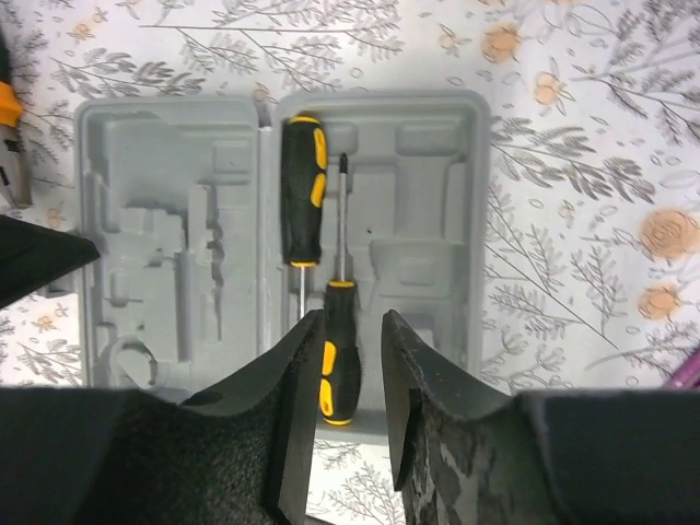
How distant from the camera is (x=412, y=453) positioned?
7.2cm

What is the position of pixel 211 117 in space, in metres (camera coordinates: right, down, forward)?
(-0.084, -0.089, 0.253)

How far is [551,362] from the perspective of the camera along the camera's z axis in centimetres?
25.3

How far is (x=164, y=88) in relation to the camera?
0.903 feet

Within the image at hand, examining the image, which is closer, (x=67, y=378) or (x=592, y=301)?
(x=592, y=301)

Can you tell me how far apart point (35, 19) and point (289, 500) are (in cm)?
35.5

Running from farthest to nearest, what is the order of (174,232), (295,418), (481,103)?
(174,232)
(481,103)
(295,418)

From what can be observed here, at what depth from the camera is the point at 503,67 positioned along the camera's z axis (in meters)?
0.24

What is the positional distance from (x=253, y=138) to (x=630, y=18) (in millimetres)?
219

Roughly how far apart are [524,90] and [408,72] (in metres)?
0.07

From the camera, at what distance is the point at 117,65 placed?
278 mm

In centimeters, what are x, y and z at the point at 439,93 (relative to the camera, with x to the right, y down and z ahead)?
(4.7, -9.5, 23.3)

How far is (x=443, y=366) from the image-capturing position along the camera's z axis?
0.09m

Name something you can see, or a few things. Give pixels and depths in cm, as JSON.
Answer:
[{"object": "longer screwdriver", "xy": [301, 186], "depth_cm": 24.0}, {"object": "short screwdriver", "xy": [338, 368], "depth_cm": 24.5}, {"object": "grey case", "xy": [432, 208], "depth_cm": 24.7}]

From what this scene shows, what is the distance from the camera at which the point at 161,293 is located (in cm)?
27.0

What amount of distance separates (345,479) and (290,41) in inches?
11.02

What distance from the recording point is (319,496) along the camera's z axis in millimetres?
283

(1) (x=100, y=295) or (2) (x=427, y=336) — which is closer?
(2) (x=427, y=336)
